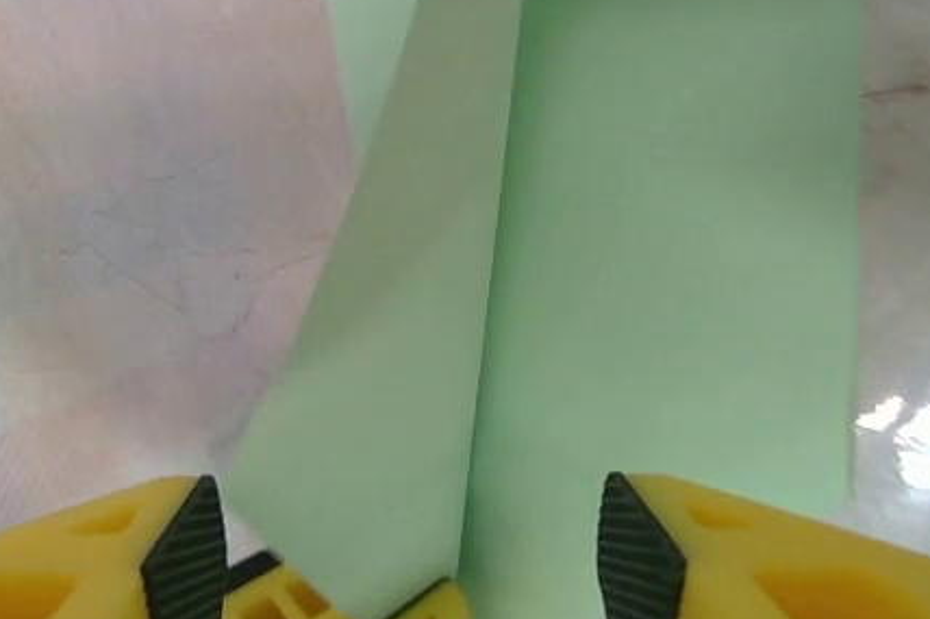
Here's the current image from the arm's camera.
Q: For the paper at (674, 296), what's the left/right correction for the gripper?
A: Should be 44 mm right.
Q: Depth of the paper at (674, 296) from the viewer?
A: Estimated at 141 mm.
